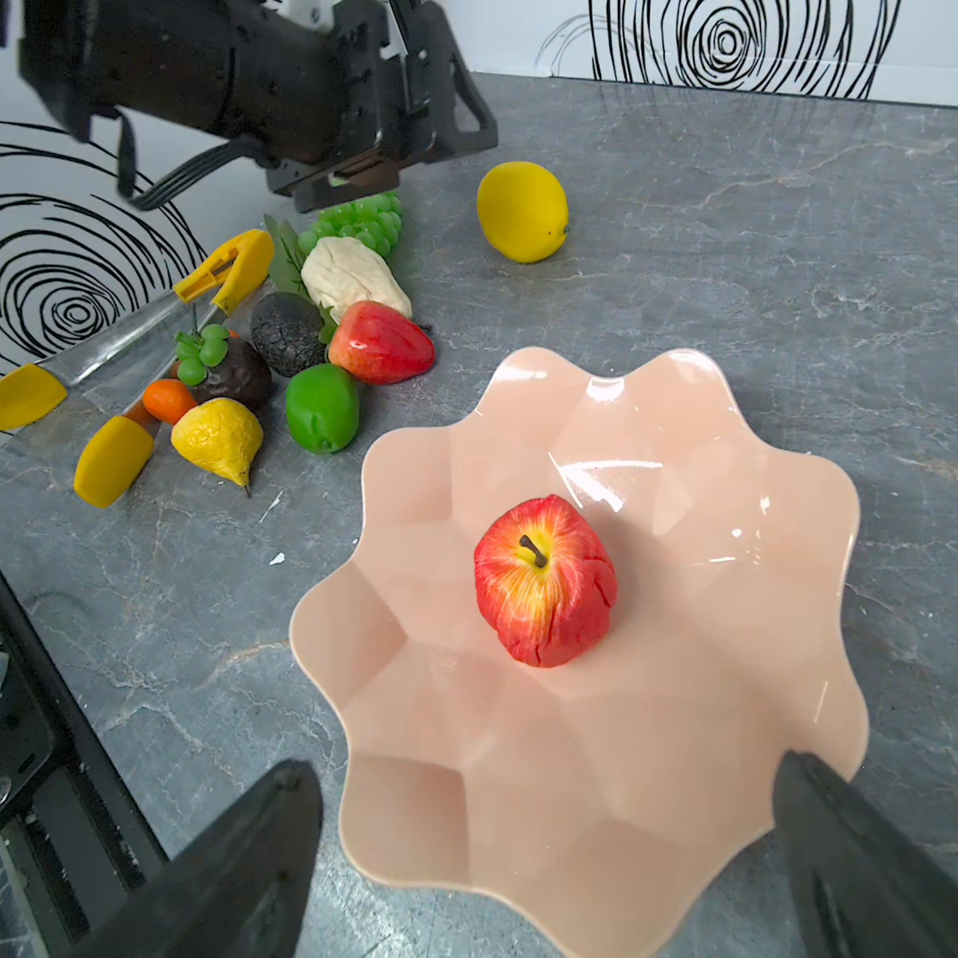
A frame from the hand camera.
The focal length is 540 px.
[request] Suppose the apple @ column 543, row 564 was accidentally set down in the red fruit @ column 383, row 350's spot. To return it, should it go left or right in this view?
[reply] right
[request] Suppose the image is a map with north at the bottom. Is the red fruit @ column 383, row 350 north of the apple?
[reply] no
[request] If the gripper were lined up over the red fruit @ column 383, row 350 but meant to reach the apple, which way should it shift in the image, right or left?
[reply] right
[request] Trimming the picture strip by strip from its top, does the red fruit @ column 383, row 350 survive longer than the apple?
[reply] no
